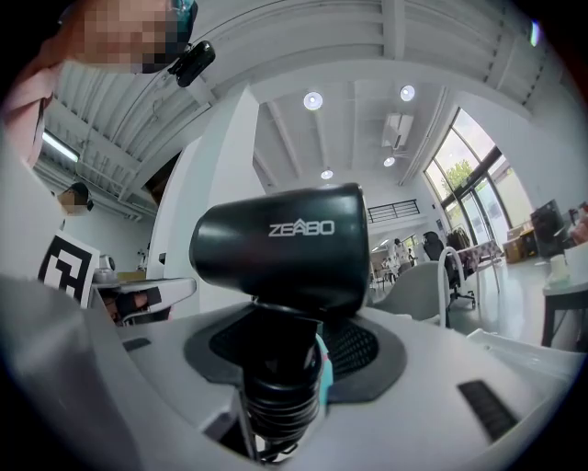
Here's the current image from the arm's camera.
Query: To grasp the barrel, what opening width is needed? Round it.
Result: 8 cm
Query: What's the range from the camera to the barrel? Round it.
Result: 8 cm
